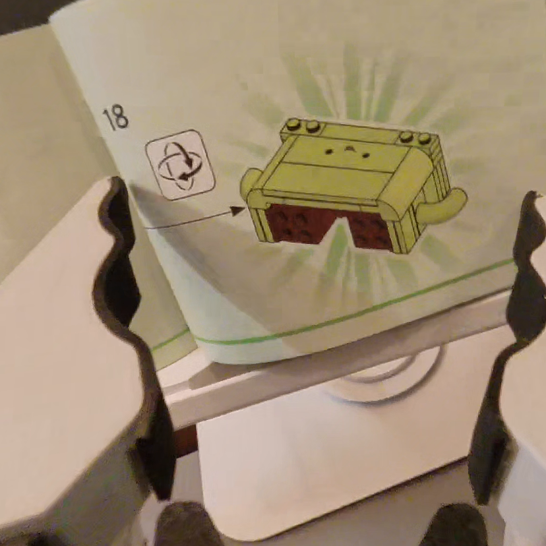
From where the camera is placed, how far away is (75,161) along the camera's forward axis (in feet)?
0.487

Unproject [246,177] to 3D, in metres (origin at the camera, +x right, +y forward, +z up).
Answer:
(-0.006, 0.144, 0.027)

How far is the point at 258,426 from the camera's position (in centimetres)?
31.1

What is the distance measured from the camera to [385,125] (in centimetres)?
14.0

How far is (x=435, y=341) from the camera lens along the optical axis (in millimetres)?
158

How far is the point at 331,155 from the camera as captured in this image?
0.465 feet

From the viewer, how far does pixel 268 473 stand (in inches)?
11.49

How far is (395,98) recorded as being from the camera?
138mm

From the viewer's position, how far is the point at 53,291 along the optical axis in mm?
99

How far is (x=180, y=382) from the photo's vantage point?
0.544ft
